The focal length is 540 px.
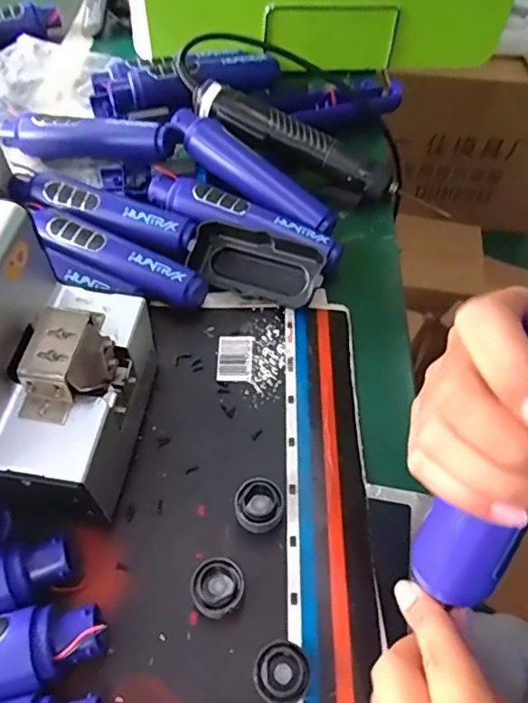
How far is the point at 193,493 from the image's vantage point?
1.154 ft

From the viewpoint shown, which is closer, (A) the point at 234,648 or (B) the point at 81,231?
(A) the point at 234,648

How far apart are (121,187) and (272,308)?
18.9cm

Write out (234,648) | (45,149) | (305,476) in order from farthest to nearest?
1. (45,149)
2. (305,476)
3. (234,648)

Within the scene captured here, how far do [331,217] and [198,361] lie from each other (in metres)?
0.174

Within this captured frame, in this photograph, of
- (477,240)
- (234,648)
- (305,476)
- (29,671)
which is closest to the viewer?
(29,671)

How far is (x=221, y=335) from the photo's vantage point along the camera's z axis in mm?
417

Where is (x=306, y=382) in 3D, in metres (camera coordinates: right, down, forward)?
(0.031, 0.023, 0.393)

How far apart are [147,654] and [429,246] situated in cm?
119.1

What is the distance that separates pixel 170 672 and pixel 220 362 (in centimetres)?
20.1

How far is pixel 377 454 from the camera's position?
367 millimetres

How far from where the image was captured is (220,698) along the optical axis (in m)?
0.288

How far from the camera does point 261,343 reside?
41.2 cm

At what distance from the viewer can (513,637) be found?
1.399 ft

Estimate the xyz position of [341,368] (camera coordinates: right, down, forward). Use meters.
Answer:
(0.058, 0.013, 0.403)

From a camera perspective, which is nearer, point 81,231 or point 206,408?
point 206,408

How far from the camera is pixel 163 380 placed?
398 mm

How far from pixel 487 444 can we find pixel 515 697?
287 mm

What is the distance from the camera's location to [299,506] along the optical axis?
345mm

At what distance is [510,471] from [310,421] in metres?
0.191

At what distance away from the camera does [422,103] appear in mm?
1244

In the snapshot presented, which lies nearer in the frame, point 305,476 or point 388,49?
point 305,476

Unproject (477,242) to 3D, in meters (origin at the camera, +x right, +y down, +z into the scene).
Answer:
(0.485, -0.247, 1.222)
